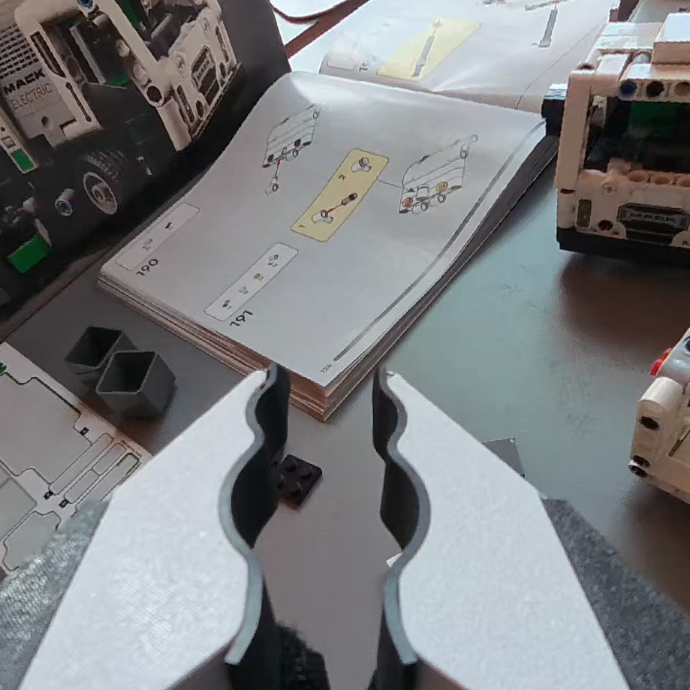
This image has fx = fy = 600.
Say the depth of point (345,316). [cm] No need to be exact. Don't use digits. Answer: twenty-seven centimetres
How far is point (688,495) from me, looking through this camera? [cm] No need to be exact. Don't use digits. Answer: eighteen centimetres
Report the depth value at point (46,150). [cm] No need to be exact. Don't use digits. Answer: thirty-two centimetres
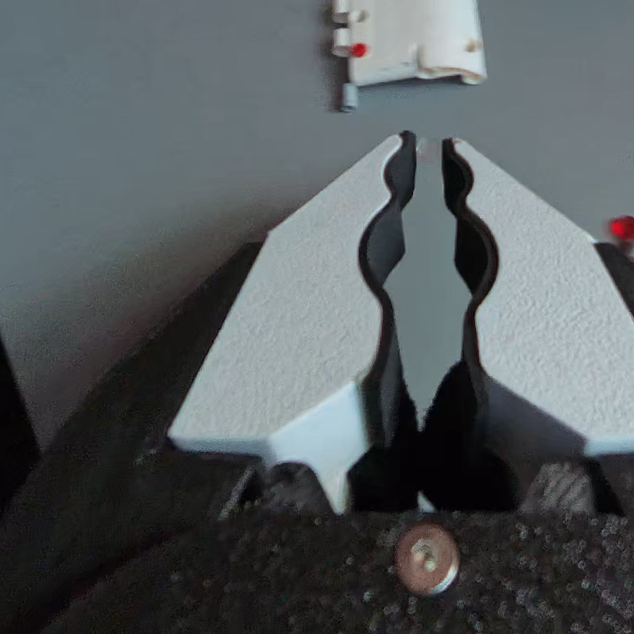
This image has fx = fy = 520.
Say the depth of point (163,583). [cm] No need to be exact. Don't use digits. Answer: six centimetres
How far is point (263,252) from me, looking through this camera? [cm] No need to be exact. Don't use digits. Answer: ten centimetres
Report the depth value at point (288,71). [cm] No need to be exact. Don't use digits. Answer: nineteen centimetres
